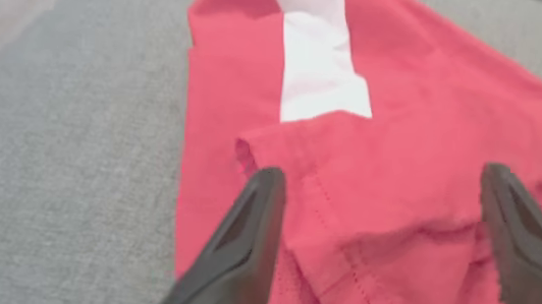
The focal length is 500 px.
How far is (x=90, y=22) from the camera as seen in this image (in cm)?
27.9

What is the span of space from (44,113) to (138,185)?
0.205ft

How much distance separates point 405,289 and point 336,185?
0.120 ft

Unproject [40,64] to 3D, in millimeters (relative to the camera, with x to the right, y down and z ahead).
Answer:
(-107, -42, 260)

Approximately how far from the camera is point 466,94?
181mm

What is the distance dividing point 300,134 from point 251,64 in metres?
0.045

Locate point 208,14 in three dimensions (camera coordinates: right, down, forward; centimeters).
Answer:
(-2.6, -5.9, 22.2)

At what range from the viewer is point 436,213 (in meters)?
0.139

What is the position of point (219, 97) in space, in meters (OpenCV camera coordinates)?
(-0.017, -0.019, 0.182)

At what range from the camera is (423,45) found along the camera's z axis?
219 mm

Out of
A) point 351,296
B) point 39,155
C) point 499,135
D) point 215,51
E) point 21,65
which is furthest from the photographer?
point 21,65

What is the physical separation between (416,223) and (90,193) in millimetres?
127

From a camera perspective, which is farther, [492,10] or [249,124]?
[492,10]

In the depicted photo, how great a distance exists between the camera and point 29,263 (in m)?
0.190

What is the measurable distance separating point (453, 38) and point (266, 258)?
0.172 metres

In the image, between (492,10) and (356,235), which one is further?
(492,10)

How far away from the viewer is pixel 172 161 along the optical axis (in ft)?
0.694

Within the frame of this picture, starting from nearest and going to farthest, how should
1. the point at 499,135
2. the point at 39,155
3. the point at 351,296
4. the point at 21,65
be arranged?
the point at 351,296
the point at 499,135
the point at 39,155
the point at 21,65

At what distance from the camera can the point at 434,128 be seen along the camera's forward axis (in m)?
0.164

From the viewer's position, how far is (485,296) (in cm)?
14.6

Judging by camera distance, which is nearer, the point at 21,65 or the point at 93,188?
the point at 93,188

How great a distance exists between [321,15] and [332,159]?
3.69 inches

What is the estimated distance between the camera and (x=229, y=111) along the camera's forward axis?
178 mm
